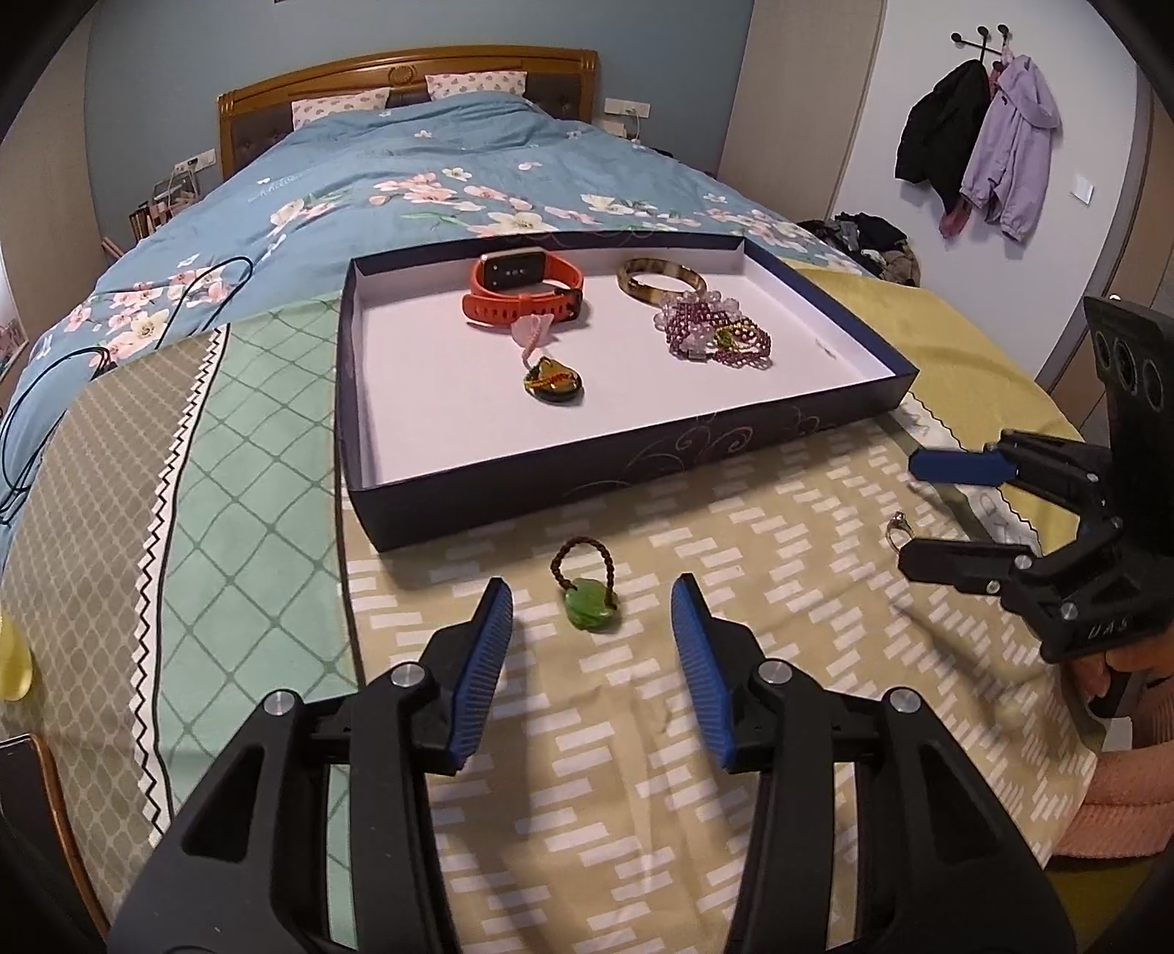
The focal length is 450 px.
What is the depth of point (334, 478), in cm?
15.4
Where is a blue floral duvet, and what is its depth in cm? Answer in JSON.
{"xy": [348, 187], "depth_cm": 57.0}
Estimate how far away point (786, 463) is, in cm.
19.2
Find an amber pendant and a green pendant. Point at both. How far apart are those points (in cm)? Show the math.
Amber pendant: pixel (552, 382), depth ≈ 19.2 cm
Green pendant: pixel (588, 610), depth ≈ 12.9 cm
Difference in the image plane ≈ 8.1 cm
Depth difference = 19.2 - 12.9 = 6.3 cm
Straight-line distance = sqrt(difference in the image plane^2 + depth difference^2) = sqrt(8.1^2 + 6.3^2) = 10.3 cm
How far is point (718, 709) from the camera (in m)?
0.072
